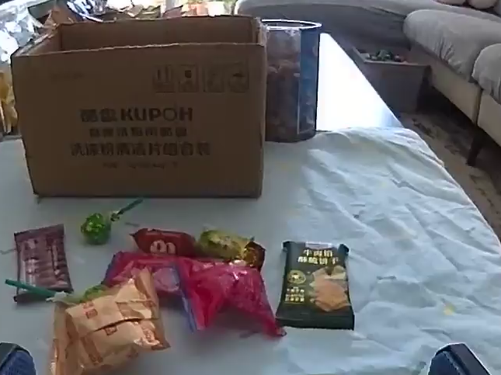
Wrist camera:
Looking at the dark green packet and the box seen at [137, 109], the one that is larger in real life is the box.
Which way the box seen at [137, 109] moves to reach the dark green packet, left or right in the image: right.
In image terms, the vertical direction the dark green packet must move to reach the box seen at [137, 109] is up.
